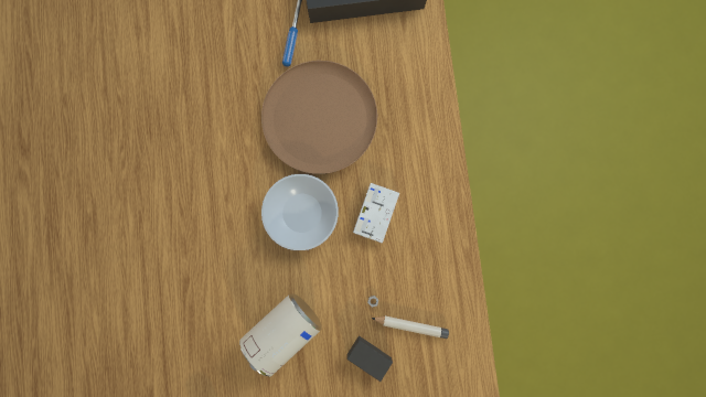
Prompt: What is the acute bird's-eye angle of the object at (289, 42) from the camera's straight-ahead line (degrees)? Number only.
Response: 12

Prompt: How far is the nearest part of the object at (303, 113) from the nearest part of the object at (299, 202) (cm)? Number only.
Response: 1

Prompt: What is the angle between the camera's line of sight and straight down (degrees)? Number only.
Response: 6

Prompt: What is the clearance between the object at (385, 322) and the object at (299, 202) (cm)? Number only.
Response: 15

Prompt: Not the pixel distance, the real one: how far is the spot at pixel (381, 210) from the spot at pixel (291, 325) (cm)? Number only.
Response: 23

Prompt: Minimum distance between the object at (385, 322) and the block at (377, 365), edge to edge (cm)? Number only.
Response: 3

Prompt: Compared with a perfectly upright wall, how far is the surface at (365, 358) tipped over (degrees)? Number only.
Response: 90

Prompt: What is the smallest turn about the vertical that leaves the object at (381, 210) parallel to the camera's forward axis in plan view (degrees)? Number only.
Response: 21

